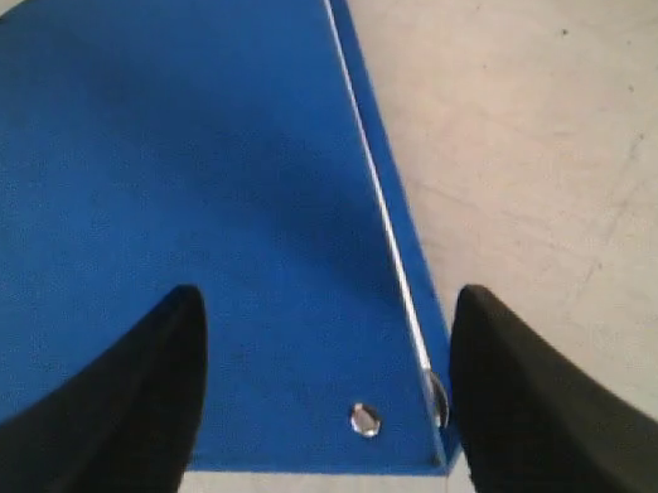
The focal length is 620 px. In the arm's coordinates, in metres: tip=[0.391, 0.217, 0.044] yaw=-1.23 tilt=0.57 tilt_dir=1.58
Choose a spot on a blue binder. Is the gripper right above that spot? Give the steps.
Blue binder: pixel (145, 133)
Where the gripper would land: (388, 285)
Gap right in the image ≈ -0.079 m
Gap up in the image ≈ 0.029 m
Image right, in the arm's axes = (cos(yaw), sin(yaw)) = (cos(-1.23), sin(-1.23)) = (0.334, -0.942)
Image up, in the arm's axes = (-sin(yaw), cos(yaw)) = (0.942, 0.334)
Move = gap right × image right + gap up × image up = -0.079 × (0.334, -0.942) + 0.029 × (0.942, 0.334) = (0.001, 0.084) m
Goal = tip + move = (0.391, 0.217) + (0.001, 0.084) = (0.392, 0.301) m
Length of the move = √(0.001² + 0.084²) = 0.084 m
Lined up (within 0.02 m)? 0.084 ≥ 0.02, so no
